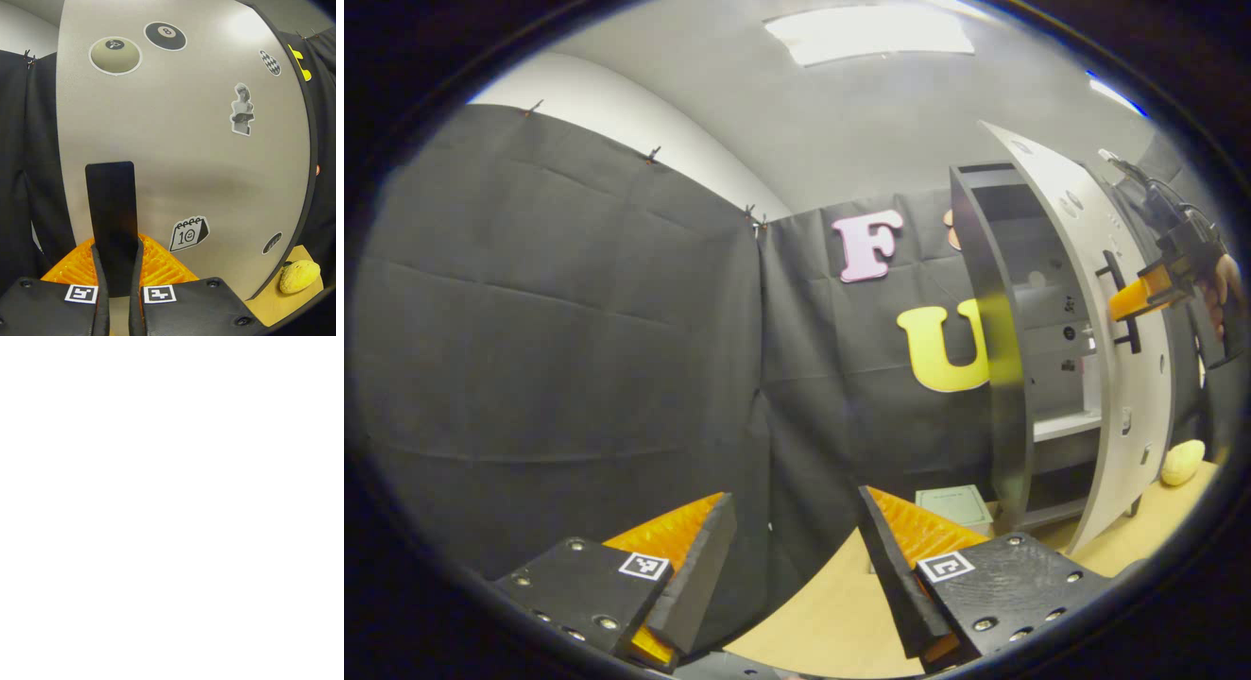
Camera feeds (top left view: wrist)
> Camera-to-surface at (x=269, y=129) range in mm? Roughly is fine.
About 205 millimetres.
> Which one is less deep in the scene, the stickered door @ (x=186, y=139) or the surface at (x=257, y=91)?
The stickered door @ (x=186, y=139).
> Please tell me the depth of the surface at (x=127, y=168) as seen from the camera. Report lengths in mm. Roughly is fine.
About 110 millimetres.
> Find the depth of the surface at (x=259, y=81). Report lengths in mm. Roughly is fine.
About 194 millimetres.
